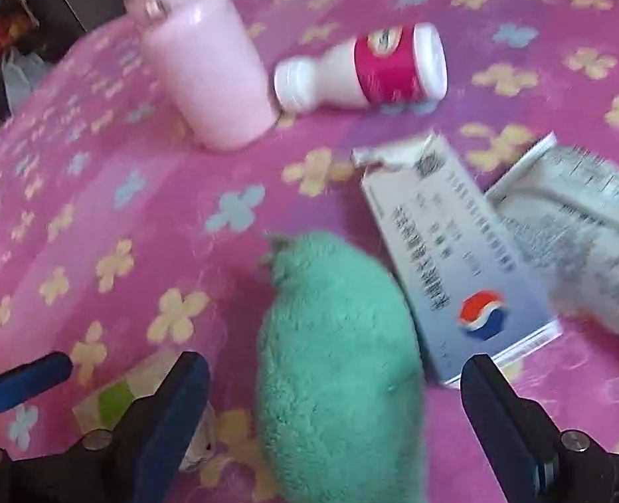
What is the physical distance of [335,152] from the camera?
24.5 centimetres

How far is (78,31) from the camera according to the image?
1.261 meters

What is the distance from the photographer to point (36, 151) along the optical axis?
19.84 inches

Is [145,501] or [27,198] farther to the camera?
[27,198]

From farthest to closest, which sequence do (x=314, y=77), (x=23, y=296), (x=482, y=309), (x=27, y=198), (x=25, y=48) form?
(x=25, y=48), (x=27, y=198), (x=23, y=296), (x=314, y=77), (x=482, y=309)

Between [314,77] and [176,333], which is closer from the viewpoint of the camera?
[176,333]

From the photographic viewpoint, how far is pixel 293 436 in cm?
10.7

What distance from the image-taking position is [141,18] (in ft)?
0.675

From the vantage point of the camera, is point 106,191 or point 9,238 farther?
point 9,238

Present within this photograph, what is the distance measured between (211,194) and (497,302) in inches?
7.70

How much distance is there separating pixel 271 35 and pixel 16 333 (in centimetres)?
38.7

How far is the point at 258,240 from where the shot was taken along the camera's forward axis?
225 mm

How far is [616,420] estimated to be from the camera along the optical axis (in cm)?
11.0

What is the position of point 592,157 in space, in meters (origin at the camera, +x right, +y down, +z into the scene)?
(0.138, -0.046, 0.162)

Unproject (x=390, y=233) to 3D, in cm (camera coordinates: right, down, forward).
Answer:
(3.5, -0.8, 17.4)

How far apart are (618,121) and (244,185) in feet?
0.786

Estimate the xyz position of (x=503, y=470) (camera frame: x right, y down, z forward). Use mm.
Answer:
(45, 52, 78)

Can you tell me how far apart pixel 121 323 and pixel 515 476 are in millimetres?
223

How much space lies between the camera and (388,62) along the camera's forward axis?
21.4 cm

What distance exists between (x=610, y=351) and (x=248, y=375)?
156mm

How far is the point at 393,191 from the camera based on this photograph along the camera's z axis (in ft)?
0.603

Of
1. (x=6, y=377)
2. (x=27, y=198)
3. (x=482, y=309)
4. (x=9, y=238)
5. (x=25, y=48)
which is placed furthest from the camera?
(x=25, y=48)

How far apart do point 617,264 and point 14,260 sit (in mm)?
468
